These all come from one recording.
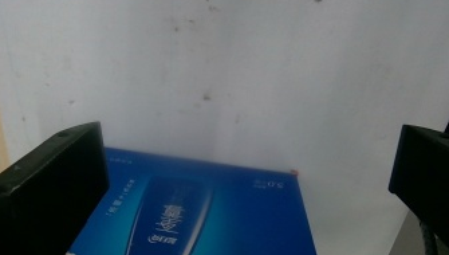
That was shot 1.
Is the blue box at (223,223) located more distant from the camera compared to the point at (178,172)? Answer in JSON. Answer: {"answer": false}
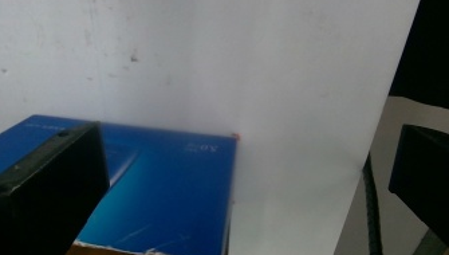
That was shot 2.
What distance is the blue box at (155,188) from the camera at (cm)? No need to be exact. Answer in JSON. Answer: {"answer_cm": 24}
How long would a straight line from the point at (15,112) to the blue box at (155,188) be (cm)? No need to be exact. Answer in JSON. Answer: {"answer_cm": 23}
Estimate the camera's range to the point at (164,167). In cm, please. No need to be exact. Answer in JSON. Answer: {"answer_cm": 26}
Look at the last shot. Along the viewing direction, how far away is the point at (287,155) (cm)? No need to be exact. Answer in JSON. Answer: {"answer_cm": 33}
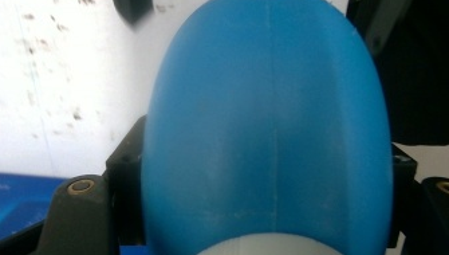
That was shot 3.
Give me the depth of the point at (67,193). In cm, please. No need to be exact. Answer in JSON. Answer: {"answer_cm": 7}
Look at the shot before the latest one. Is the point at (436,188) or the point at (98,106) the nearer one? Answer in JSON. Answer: {"answer": "point at (436,188)"}
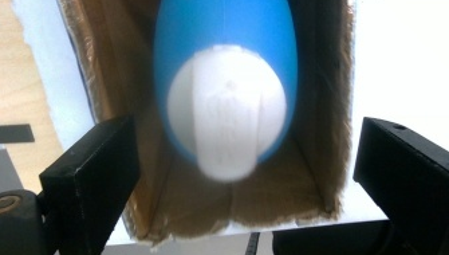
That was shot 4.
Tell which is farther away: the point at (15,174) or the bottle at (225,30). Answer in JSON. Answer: {"answer": "point at (15,174)"}
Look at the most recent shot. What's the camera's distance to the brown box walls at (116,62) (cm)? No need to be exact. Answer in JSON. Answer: {"answer_cm": 13}
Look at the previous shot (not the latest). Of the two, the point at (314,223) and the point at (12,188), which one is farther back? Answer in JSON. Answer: {"answer": "point at (12,188)"}
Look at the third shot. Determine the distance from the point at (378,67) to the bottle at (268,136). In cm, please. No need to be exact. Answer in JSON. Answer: {"answer_cm": 37}
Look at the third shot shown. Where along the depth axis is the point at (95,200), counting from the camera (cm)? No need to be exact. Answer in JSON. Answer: {"answer_cm": 7}
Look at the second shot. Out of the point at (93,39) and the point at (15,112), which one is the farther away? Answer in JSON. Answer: {"answer": "point at (15,112)"}
